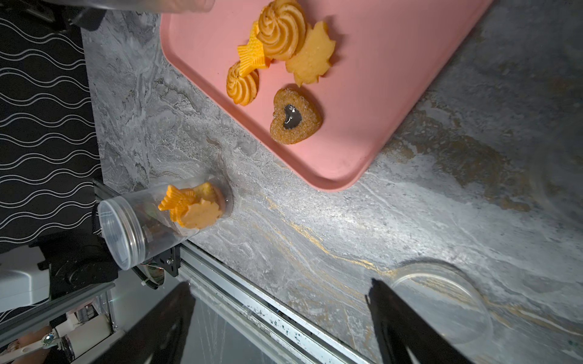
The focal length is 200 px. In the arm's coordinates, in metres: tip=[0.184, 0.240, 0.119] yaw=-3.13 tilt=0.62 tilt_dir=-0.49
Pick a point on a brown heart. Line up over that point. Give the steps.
Brown heart: at (297, 116)
Spot straight below the gripper: (348, 217)
Offset right in the image: about -0.046 m
Offset up in the image: about 0.085 m
Image right, in the arm's axes = (cos(yaw), sin(yaw)) = (cos(-3.13), sin(-3.13)) = (-1.000, -0.012)
Image up, in the arm's axes = (-sin(yaw), cos(yaw)) = (0.012, -1.000)
Move = offset right * image right + offset up * image up = -0.046 * (-1.000, -0.012) + 0.085 * (0.012, -1.000) = (0.047, -0.084) m
New position = tip + move = (0.184, 0.240) + (0.047, -0.084) = (0.231, 0.156) m
Length of the move = sqrt(0.047^2 + (-0.084)^2) = 0.096 m
Lined up already (within 0.02 m)? 0.096 >= 0.02, so no
